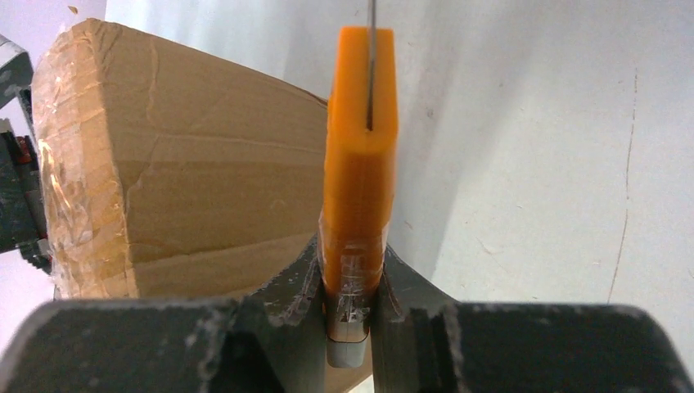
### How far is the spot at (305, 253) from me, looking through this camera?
~4.6 inches

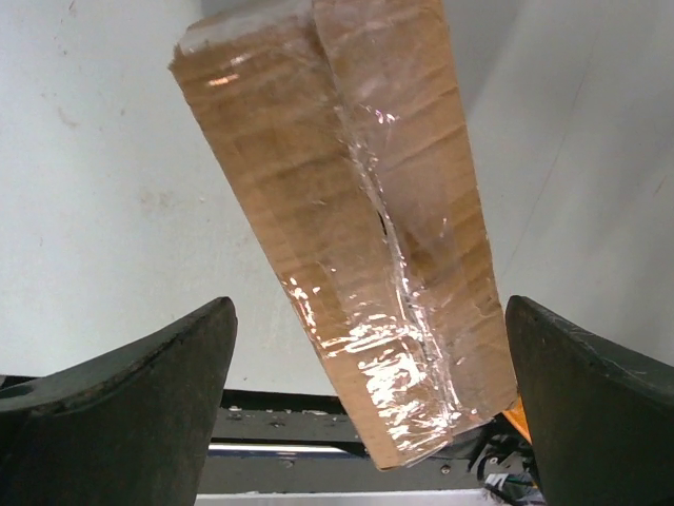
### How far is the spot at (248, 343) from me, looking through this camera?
~15.0 inches

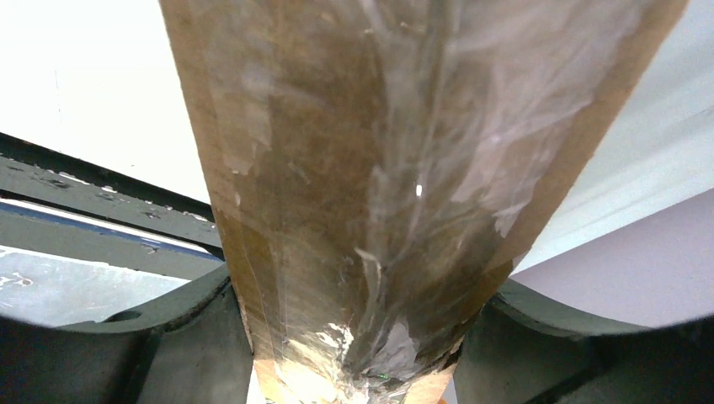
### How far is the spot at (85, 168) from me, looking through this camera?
~10.6 inches

